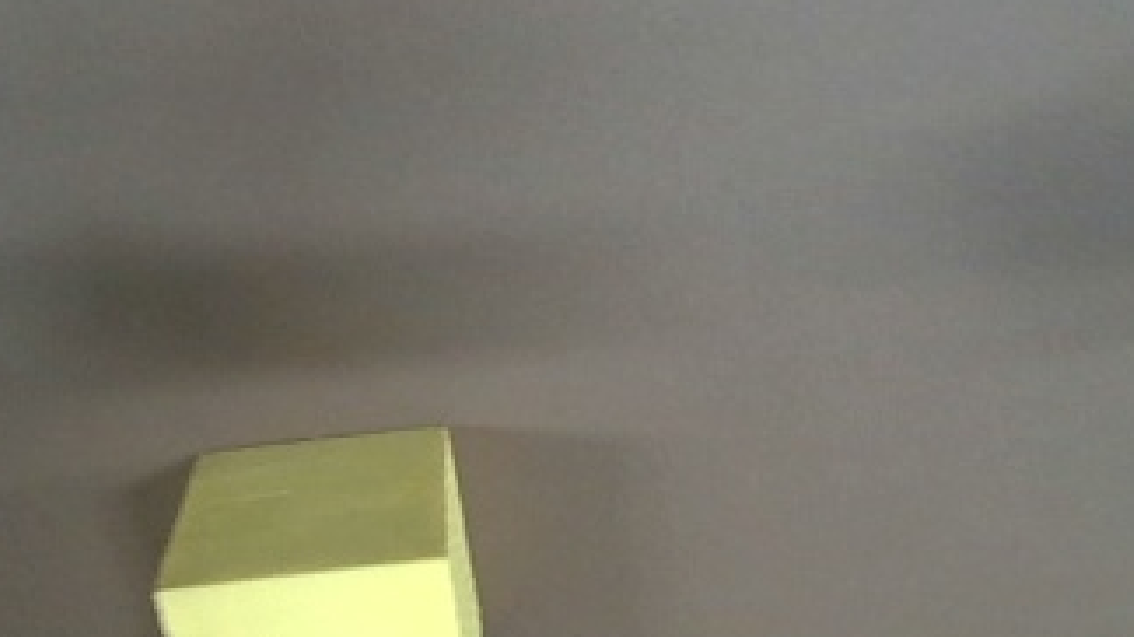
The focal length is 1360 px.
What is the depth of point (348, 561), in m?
0.283
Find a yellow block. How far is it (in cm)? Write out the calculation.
Position in the image: (316, 589)
Endpoints: (166, 636), (472, 603)
Span in the image = √((472 - 166)² + (636 - 603)²) = 308 px
Real span ≈ 6.6 cm
Distance = focal length × real span / span in the image = 1360 × 6.6 / 308 = 29.1 cm
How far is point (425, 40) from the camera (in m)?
0.300
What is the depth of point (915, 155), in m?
0.303
